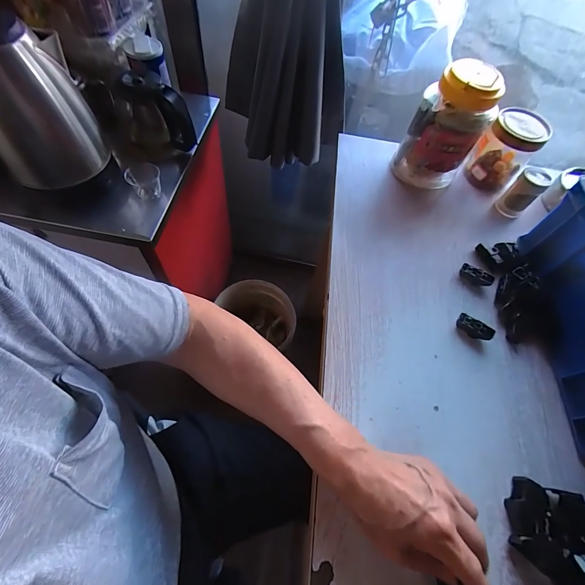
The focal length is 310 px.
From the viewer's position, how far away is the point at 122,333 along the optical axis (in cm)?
27.1

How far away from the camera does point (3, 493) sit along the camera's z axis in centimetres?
18.1

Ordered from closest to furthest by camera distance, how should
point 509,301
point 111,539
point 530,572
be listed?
point 111,539
point 530,572
point 509,301

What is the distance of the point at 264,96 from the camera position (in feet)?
1.896

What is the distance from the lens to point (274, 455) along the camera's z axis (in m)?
0.516

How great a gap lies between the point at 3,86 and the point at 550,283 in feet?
2.513

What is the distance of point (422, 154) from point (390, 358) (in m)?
0.333

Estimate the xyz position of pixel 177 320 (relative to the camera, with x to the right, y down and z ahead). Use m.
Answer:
(-0.115, 0.028, 0.313)

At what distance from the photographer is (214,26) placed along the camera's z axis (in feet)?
2.595

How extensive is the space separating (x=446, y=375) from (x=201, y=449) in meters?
0.381

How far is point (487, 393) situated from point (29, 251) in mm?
489

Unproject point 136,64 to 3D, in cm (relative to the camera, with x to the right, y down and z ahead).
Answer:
(-27.4, -40.1, 55.1)

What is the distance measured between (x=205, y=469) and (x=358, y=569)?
269mm

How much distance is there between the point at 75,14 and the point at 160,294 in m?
0.512

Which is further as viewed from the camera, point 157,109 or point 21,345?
point 157,109

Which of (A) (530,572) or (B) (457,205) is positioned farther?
(B) (457,205)

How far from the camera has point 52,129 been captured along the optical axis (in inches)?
17.82

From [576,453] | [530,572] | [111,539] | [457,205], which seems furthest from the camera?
[457,205]

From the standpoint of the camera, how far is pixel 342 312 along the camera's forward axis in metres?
0.431

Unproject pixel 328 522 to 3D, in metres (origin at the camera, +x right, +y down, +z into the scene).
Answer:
(0.036, 0.230, 0.314)

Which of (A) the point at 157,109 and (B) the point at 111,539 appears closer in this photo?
(B) the point at 111,539

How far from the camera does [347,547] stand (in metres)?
0.308

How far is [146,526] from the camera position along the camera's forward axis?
1.067 feet
